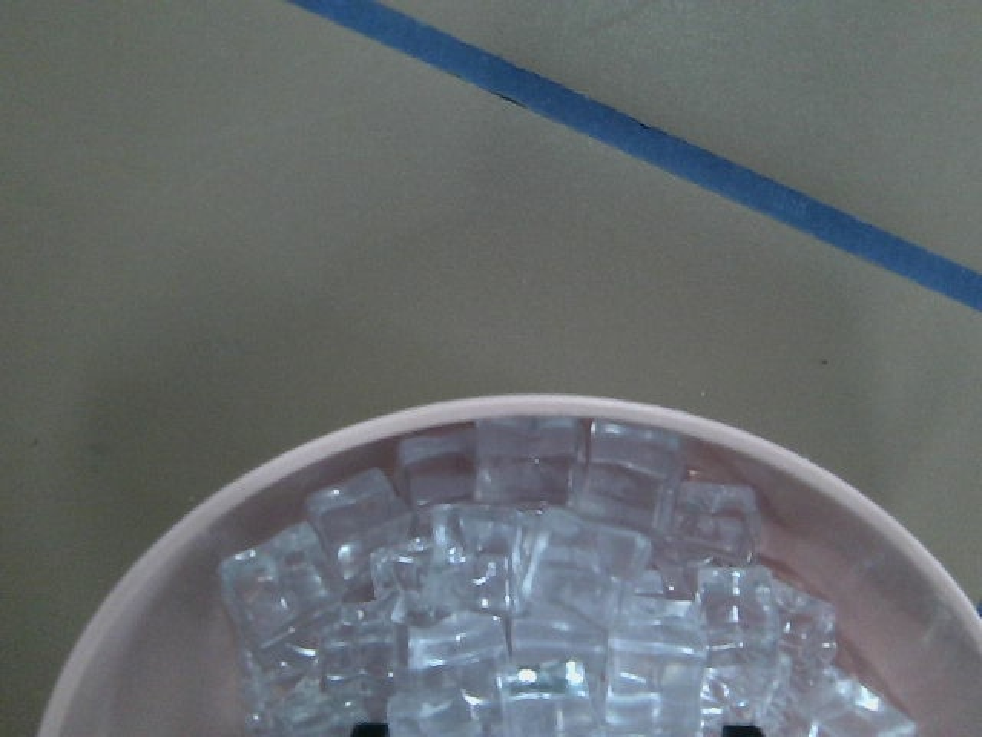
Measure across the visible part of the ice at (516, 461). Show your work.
Physical size ≈ 2.5 cm
Edge pixels: (477, 461), (580, 461)
Size in the image = 580 − 477 = 103 px
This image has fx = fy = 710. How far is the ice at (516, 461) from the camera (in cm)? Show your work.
Depth = focal length × physical size / size in the image = 710 × 2.5 / 103 = 17.2 cm
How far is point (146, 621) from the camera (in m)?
0.149
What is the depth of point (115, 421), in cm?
22.6
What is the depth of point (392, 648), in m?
0.182
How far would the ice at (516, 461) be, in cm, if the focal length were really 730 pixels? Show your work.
Depth = focal length × physical size / size in the image = 730 × 2.5 / 103 = 17.7 cm
